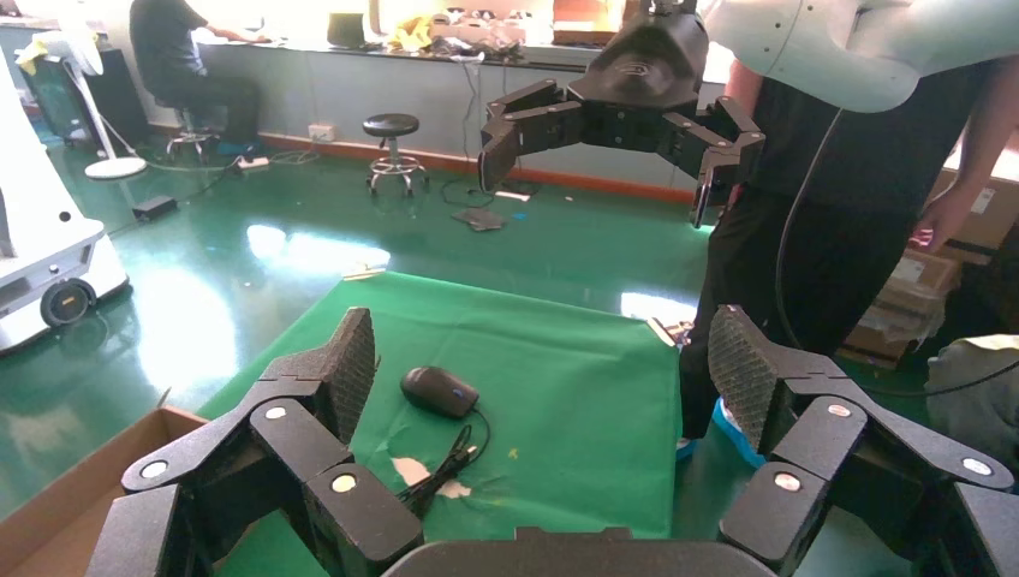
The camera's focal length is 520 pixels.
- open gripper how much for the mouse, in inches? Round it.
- Around 2 in.
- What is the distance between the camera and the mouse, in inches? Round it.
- Around 26 in.
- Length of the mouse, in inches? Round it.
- Around 4 in.
